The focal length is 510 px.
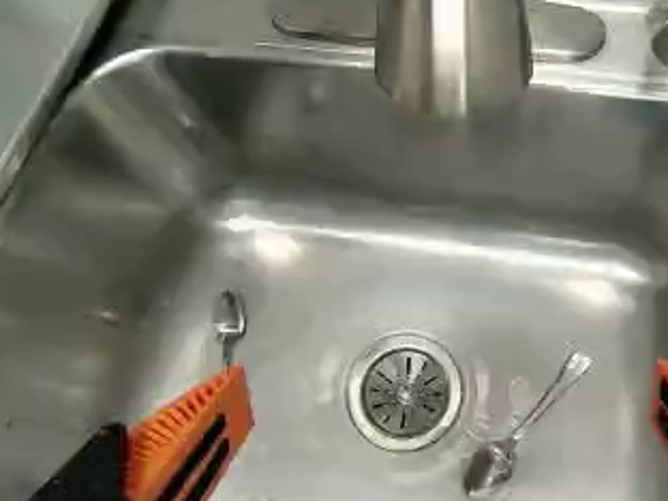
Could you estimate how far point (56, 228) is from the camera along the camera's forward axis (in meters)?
0.428

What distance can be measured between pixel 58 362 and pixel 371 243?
28.7 centimetres

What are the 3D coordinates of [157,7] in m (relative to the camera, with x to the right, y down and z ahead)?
(-0.140, -0.198, 0.460)

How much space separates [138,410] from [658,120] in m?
0.524

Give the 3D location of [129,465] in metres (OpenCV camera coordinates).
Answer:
(-0.049, 0.054, 0.139)

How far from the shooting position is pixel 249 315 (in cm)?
56.2

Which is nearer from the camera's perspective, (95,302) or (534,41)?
(534,41)

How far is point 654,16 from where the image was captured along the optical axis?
0.355 m

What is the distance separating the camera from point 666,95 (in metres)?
0.331

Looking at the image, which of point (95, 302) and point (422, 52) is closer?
point (422, 52)

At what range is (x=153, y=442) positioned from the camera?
0.147 meters

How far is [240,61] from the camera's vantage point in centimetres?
43.0

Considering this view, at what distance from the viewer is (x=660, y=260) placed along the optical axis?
1.432 ft

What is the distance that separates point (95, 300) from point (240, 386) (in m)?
0.327

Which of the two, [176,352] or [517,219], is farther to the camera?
[176,352]

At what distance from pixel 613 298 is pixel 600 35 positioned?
25.1cm

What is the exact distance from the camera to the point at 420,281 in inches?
20.94
